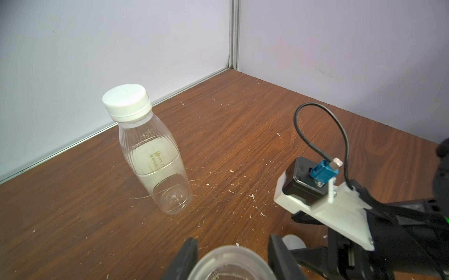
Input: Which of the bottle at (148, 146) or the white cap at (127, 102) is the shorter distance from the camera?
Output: The white cap
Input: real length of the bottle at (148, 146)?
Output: 19.8 cm
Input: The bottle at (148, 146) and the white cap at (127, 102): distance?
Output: 5.1 cm
